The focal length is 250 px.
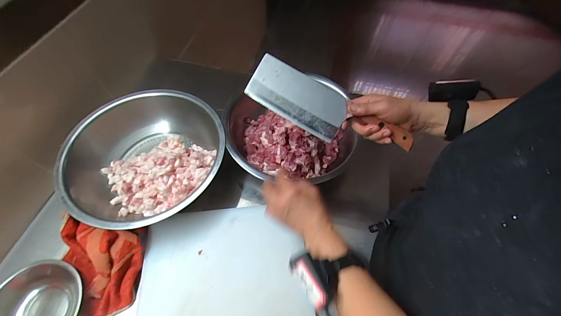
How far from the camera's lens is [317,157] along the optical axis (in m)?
0.59

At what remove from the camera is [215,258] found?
1.683ft

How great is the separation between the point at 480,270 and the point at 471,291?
0.02m

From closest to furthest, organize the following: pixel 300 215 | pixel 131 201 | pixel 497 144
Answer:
pixel 497 144, pixel 300 215, pixel 131 201

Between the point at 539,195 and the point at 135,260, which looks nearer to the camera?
the point at 539,195

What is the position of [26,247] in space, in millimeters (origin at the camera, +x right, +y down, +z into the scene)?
(-546, 193, 528)

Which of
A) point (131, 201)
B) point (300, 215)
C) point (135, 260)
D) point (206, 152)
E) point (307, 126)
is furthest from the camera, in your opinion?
point (206, 152)

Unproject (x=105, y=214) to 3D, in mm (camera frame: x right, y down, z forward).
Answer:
(-345, 111, 484)

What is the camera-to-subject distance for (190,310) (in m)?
0.46

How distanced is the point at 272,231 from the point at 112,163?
42.7 cm

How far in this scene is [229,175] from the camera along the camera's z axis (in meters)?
0.70

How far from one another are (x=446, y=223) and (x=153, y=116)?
690 mm

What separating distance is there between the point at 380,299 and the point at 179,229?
412 mm

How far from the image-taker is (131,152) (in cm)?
64.6

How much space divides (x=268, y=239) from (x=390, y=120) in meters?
0.34

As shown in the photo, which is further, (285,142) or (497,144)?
(285,142)

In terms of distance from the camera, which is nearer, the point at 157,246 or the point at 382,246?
the point at 382,246

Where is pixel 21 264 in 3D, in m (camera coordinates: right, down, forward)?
(-0.543, 0.222, 0.516)

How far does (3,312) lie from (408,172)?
0.88 m

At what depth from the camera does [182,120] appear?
660mm

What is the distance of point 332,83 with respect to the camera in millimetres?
656

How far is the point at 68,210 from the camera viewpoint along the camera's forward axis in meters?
0.47

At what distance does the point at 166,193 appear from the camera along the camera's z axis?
20.64 inches
